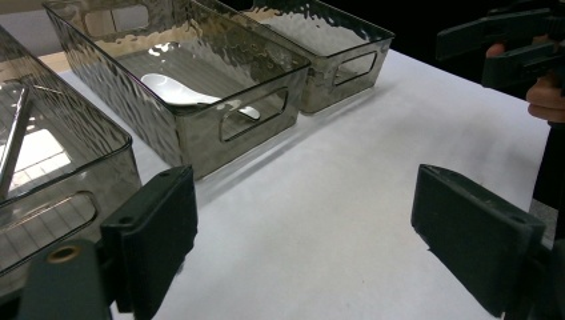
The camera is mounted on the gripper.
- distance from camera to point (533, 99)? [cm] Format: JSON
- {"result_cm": 25.9}
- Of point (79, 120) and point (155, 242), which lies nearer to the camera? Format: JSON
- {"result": "point (155, 242)"}
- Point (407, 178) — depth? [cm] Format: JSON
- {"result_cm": 29.9}
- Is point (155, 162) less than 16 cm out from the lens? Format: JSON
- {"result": false}
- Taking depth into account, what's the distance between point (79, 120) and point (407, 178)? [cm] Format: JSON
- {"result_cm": 30.7}
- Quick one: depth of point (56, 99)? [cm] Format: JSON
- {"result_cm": 24.9}
